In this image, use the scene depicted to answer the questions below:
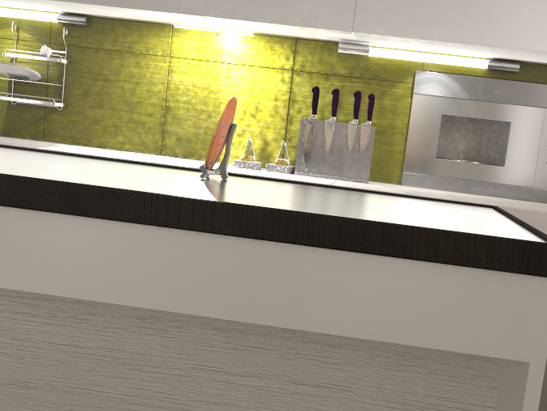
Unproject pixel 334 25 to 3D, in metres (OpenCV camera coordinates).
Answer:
(0.22, -0.65, 2.58)

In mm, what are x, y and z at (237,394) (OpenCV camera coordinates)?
(-72, 376, 1427)

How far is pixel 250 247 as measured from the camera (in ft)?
3.89

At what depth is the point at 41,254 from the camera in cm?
124

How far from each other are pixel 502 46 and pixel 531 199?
68 centimetres

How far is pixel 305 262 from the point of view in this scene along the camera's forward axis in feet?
3.85

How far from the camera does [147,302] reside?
122 centimetres

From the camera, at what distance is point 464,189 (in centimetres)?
288

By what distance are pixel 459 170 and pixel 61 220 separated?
1999mm

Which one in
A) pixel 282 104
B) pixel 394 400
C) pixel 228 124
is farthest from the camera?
pixel 282 104

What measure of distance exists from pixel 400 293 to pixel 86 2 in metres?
2.00

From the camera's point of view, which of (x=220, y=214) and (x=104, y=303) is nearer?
(x=220, y=214)

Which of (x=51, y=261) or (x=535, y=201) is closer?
(x=51, y=261)

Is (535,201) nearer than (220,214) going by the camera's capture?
No

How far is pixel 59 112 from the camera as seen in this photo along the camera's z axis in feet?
10.2

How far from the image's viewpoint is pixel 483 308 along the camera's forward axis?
1.14m

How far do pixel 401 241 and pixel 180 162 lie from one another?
1762 millimetres

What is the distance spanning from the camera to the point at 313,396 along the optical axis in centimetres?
140

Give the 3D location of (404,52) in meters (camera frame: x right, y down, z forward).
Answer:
(0.52, -0.61, 2.85)

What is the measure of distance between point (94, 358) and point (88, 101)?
1838mm

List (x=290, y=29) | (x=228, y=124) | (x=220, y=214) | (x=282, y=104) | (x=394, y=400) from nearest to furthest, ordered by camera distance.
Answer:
(x=220, y=214) < (x=394, y=400) < (x=228, y=124) < (x=290, y=29) < (x=282, y=104)

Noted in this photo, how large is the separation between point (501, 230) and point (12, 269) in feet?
2.80

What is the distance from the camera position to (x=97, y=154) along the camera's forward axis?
2.72 metres
